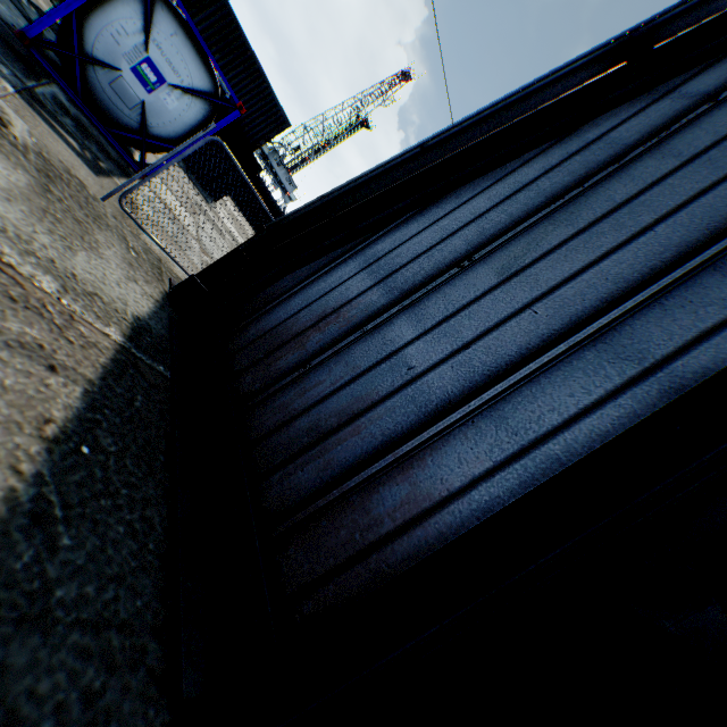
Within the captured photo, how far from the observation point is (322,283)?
418cm

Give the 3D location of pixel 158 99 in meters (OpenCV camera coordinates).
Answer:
(-4.62, -5.95, 8.20)

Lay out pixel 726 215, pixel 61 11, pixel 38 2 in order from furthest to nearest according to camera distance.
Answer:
pixel 38 2 → pixel 61 11 → pixel 726 215

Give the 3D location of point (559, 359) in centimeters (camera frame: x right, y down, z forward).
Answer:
(133, -3, 247)

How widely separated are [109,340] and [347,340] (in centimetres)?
201

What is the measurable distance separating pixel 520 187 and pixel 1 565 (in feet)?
15.3

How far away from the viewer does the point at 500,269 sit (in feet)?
10.4

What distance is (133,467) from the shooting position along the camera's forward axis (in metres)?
2.46

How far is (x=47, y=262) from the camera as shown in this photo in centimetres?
291

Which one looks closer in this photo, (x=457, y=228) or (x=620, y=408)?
(x=620, y=408)

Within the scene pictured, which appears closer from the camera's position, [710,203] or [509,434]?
[509,434]

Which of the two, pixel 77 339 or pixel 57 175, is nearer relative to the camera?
pixel 77 339

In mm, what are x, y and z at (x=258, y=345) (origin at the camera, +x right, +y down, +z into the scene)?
(-1144, -192, 3959)

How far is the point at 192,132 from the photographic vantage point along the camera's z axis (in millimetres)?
8938

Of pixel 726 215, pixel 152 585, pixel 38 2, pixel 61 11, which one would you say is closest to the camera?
pixel 152 585

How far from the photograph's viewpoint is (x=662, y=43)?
4062 millimetres

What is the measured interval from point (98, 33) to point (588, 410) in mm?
10948

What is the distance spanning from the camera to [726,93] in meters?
3.35

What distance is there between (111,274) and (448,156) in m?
4.07

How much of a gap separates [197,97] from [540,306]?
382 inches

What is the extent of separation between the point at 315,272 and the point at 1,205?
272cm

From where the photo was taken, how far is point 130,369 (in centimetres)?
307

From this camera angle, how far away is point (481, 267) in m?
3.29
